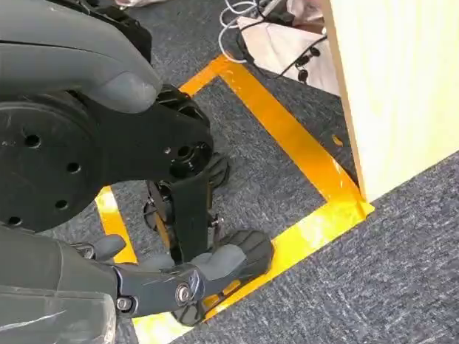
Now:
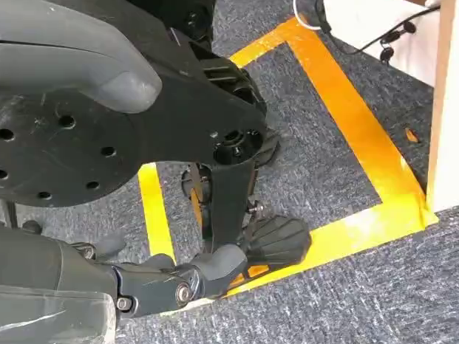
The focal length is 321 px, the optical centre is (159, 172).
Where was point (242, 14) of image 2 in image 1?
[176, 56]
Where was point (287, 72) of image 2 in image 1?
[225, 101]
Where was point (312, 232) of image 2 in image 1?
[273, 240]
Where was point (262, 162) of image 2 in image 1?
[217, 183]
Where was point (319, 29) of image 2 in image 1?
[245, 61]
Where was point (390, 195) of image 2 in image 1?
[332, 194]
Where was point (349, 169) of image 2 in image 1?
[294, 177]
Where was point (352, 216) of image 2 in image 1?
[305, 219]
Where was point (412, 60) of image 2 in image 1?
[323, 78]
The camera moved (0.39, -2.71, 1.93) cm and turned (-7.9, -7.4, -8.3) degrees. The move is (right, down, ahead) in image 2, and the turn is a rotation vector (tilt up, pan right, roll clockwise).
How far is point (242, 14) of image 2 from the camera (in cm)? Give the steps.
Match in image 1: (176, 56)
Lens distortion: small
Corrected for the turn = (176, 56) rotated by (7.9, 7.4, 8.3) degrees = (242, 7)
Parallax in y = 7 - 14 = -7 px, too small to triangulate
Depth by eye ≈ 95.7 cm
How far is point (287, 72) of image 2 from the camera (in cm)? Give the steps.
Match in image 1: (225, 101)
Lens distortion: small
Corrected for the turn = (225, 101) rotated by (7.9, 7.4, 8.3) degrees = (287, 64)
Parallax in y = 64 - 72 = -8 px, too small to triangulate
Depth by eye ≈ 79.2 cm
